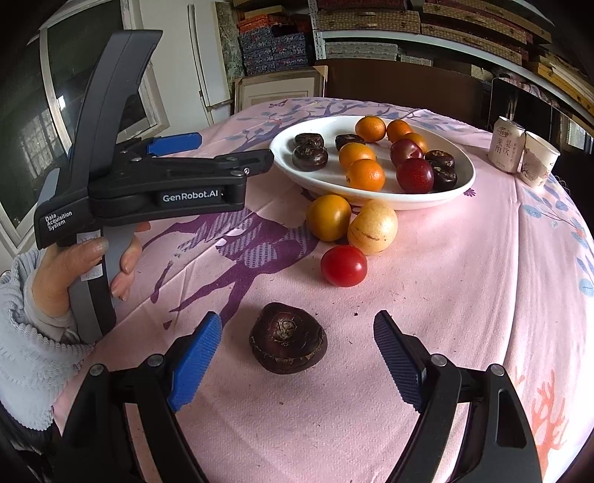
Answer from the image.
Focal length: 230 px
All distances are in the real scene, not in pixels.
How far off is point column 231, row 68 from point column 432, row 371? Approximately 1.773 m
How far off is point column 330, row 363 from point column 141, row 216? Approximately 0.130 m
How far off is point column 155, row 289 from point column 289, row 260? Approximately 0.125 m
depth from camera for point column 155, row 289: Approximately 0.176 m
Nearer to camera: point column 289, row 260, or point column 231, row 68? Point column 289, row 260
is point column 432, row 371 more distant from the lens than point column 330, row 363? No
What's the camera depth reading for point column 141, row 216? Approximately 0.091 m
